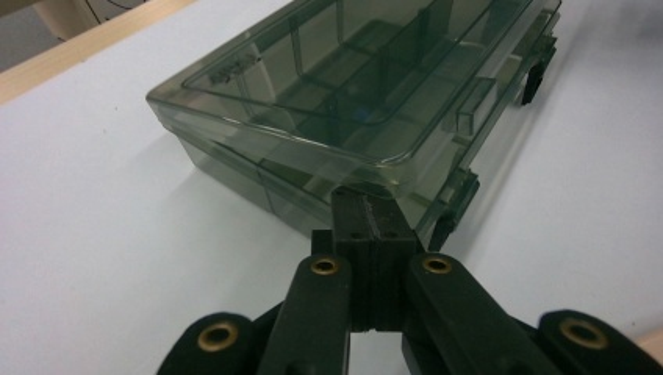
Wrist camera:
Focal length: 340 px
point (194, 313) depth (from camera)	139 millimeters
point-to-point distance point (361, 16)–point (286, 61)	87 millimeters
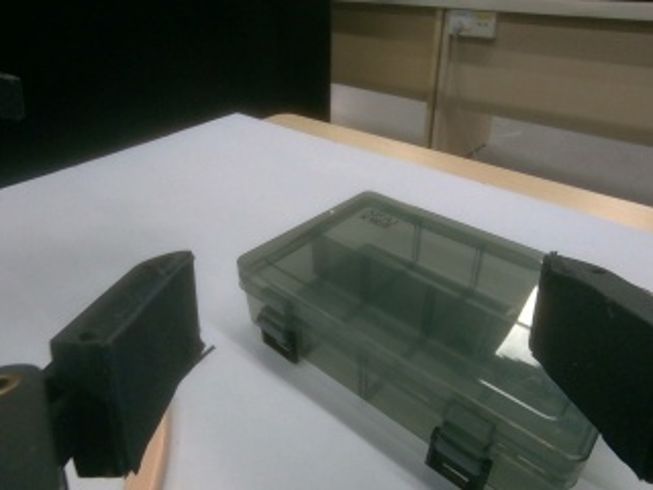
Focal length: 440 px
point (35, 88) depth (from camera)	851 millimeters
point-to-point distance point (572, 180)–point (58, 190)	1886 millimeters
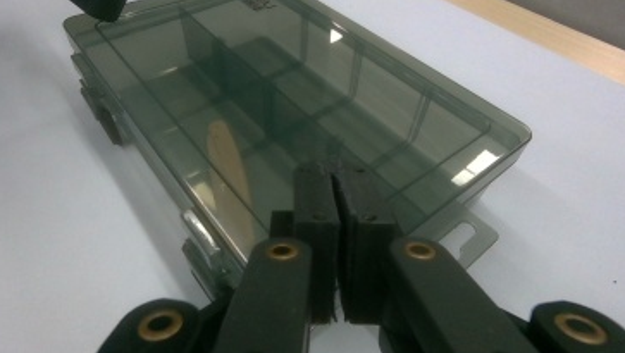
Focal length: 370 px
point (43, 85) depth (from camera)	228 millimeters
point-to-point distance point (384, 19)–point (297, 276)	292 millimeters
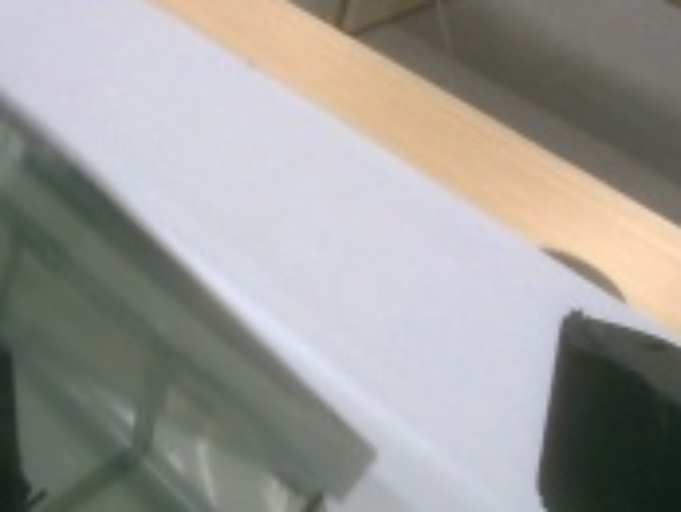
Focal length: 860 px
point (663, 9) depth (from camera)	2249 millimeters
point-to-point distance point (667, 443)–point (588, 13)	2184 millimeters
